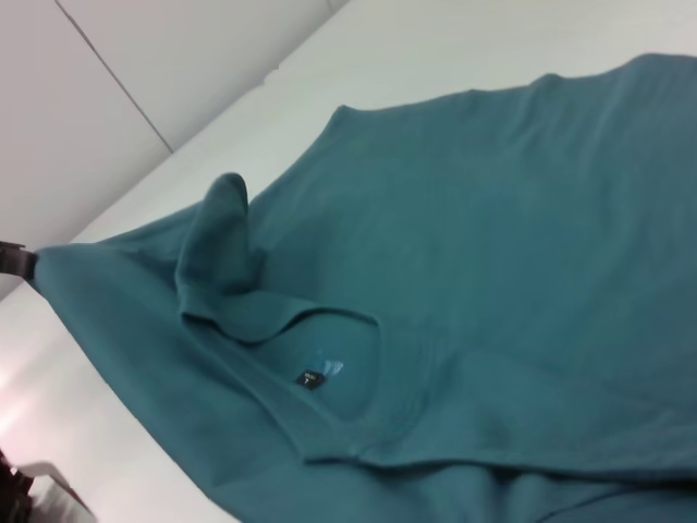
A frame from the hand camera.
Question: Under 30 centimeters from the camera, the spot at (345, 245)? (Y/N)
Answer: N.

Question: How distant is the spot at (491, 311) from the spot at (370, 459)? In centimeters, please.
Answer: ~12 centimeters.

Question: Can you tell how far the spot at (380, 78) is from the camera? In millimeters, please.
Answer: ~790 millimeters.

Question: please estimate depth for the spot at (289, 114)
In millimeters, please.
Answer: ~873 millimeters.

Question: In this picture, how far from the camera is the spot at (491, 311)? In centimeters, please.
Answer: ~39 centimeters.

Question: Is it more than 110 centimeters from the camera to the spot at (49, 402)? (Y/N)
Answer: N.

